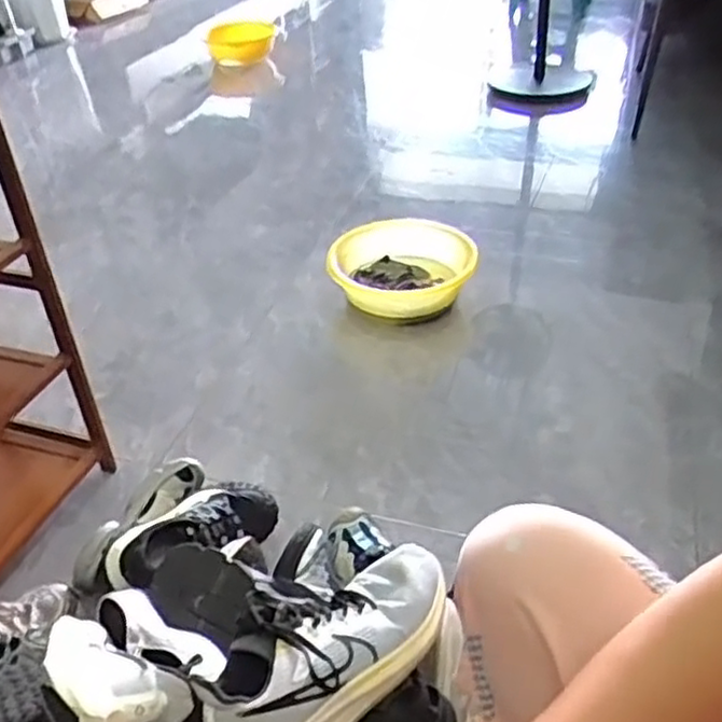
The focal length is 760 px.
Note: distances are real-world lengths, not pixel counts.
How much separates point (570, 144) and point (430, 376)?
1429 mm

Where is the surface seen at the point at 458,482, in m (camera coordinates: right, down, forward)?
(0.144, 0.179, 1.116)

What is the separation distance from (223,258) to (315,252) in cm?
24.2

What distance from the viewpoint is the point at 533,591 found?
449mm

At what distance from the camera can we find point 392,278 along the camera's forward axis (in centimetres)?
151.7

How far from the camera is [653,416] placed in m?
1.20

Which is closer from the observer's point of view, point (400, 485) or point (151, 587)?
point (151, 587)

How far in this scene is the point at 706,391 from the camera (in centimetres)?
126.0

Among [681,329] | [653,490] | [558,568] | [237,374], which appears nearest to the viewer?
[558,568]

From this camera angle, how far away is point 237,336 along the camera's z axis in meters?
1.41

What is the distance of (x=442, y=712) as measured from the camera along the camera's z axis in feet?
2.25

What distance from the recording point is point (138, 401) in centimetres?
127.8

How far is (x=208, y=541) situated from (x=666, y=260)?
3.574 ft

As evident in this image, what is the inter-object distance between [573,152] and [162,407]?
176.9cm

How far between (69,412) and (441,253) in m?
0.77

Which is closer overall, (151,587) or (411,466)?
(151,587)

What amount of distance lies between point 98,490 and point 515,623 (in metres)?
0.82

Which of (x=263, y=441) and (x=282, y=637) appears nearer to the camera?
(x=282, y=637)

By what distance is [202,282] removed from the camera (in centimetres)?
150.1

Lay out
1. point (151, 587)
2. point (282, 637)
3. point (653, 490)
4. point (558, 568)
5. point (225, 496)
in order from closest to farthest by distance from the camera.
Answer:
point (558, 568) < point (282, 637) < point (151, 587) < point (225, 496) < point (653, 490)

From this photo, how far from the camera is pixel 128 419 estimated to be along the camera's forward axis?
124.1 centimetres

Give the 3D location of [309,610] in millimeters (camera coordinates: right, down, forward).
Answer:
(-46, 224, 679)

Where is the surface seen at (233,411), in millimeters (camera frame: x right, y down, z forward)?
(-208, 82, 1229)
